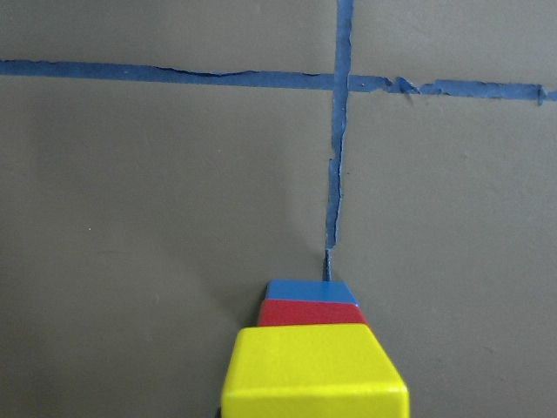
<question>How much more distant from the viewpoint is the spot at (533,370) than the yellow block at (315,370)? No need to be exact.</question>
<answer>13cm more distance.</answer>
<question>the depth at the spot at (3,219)? No need to be exact.</question>
<answer>Around 26cm.</answer>
<question>Please give distance of the spot at (75,180) from the yellow block at (315,370). No need to be exact.</question>
<answer>About 20cm, straight-line.</answer>
<question>Give me the depth of the spot at (548,56). No need to be exact.</question>
<answer>Depth: 25cm.</answer>
<question>I'd like the distance from the camera to the spot at (123,161). No need to be exact.</question>
<answer>26cm.</answer>
<question>So how far is the spot at (123,161) from the spot at (184,200)? No need to be exact.</question>
<answer>Best guess: 5cm.</answer>
